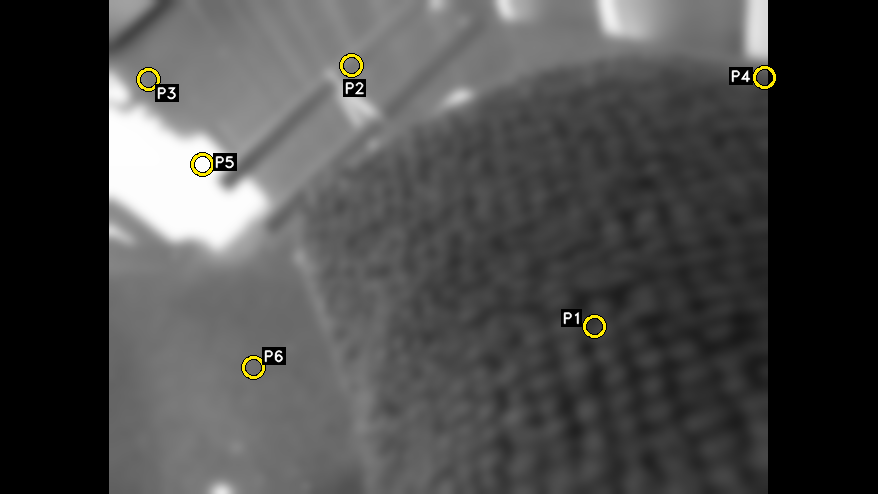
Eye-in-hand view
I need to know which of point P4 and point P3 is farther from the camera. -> Point P3
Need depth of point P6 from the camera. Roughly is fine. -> 18 inches
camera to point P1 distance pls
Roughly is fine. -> 2 inches
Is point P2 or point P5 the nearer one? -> Point P2
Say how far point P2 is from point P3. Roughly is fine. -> 31 inches
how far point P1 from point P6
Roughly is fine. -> 17 inches
